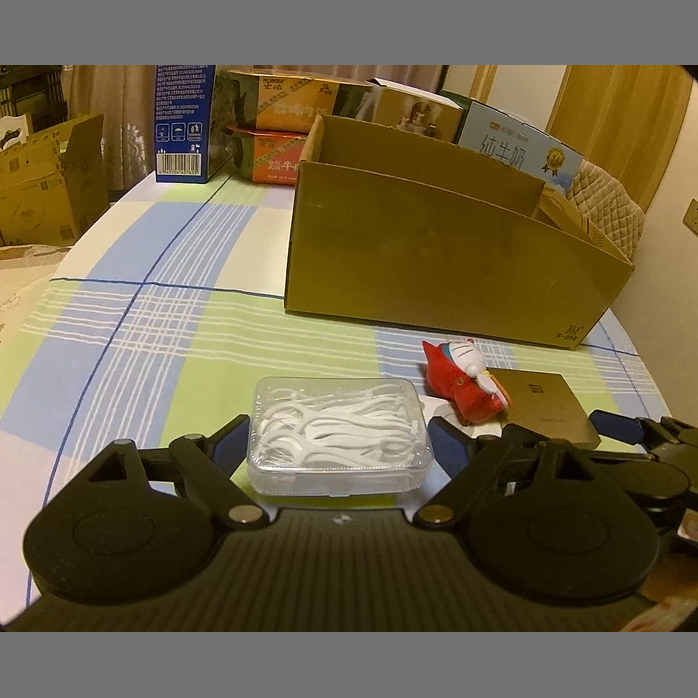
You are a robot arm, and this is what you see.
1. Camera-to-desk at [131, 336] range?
21.8 cm
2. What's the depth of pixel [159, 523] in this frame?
5.0 cm
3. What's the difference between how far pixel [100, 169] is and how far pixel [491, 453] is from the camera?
68.4 cm
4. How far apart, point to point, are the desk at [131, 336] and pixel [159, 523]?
21.5 cm
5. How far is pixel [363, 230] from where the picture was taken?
20.9 cm
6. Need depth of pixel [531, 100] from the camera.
52.1 cm
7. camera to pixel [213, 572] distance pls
4.2 cm
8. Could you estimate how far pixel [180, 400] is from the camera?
19.3 cm
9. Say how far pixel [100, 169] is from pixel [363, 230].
113.2 cm
